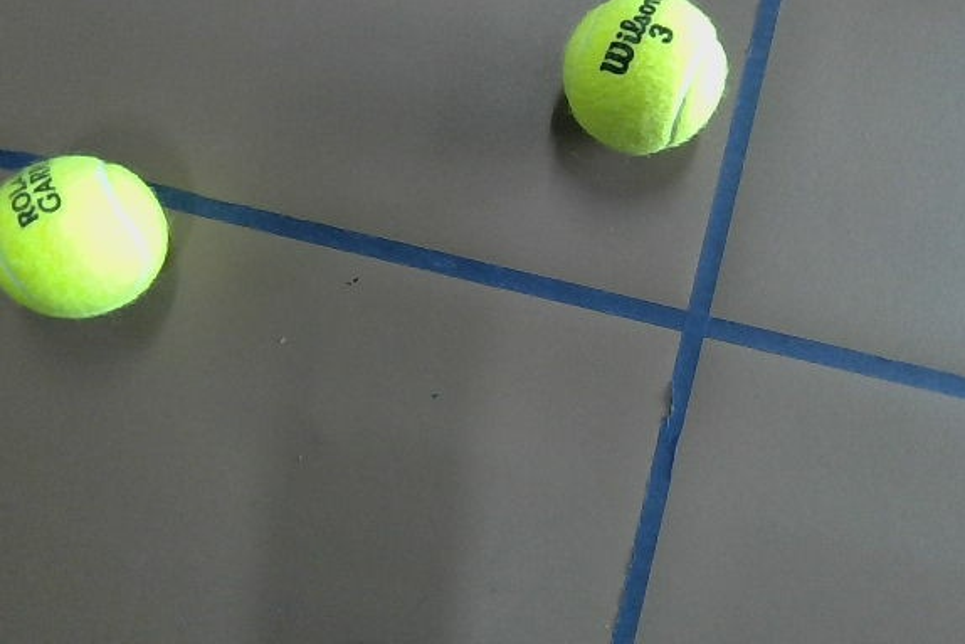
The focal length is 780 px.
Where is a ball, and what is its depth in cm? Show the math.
Pixel: (84, 227)
Edge pixels: (84, 157), (84, 316)
Span in pixels = 316 - 157 = 159 px
True span ≈ 6.5 cm
Distance = focal length * true span / span in pixels = 780 * 6.5 / 159 = 31.9 cm
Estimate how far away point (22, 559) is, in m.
0.353
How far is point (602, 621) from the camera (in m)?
0.354
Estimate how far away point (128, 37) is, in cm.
36.9
